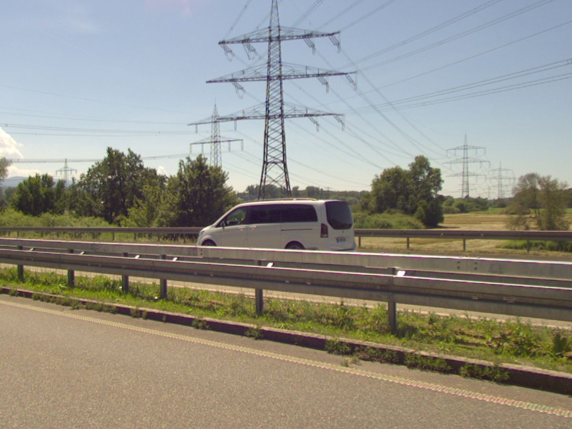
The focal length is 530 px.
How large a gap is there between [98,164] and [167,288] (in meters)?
70.3

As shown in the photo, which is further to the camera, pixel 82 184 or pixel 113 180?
pixel 82 184

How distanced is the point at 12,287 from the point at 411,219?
922cm

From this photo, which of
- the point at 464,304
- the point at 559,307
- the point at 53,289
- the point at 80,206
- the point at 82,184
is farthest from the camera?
the point at 82,184

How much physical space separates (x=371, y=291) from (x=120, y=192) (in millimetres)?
68352

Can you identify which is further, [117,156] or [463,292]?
[117,156]

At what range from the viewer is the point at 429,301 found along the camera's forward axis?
241 inches

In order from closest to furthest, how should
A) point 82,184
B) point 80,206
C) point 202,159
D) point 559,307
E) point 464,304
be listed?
point 559,307 < point 464,304 < point 202,159 < point 80,206 < point 82,184

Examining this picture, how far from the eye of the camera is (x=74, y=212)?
68.8 metres

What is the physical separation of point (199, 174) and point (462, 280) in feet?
116

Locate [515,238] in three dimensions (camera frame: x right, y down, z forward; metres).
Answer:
(7.51, 0.79, 19.13)

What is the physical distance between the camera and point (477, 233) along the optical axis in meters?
19.8

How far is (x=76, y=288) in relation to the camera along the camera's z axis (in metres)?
9.81

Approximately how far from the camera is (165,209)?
40.9m

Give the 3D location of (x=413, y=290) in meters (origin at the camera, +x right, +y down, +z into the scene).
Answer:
(1.41, 0.84, 6.32)

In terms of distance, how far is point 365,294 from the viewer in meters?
6.51

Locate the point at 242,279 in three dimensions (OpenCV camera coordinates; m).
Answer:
(-0.63, 0.89, 7.52)

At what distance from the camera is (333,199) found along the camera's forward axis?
1475cm

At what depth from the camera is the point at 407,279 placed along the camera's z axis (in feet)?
20.5

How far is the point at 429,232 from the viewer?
558 inches

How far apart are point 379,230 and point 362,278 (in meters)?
7.39

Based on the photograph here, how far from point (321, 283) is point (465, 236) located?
14239 millimetres

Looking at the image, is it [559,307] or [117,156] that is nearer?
[559,307]
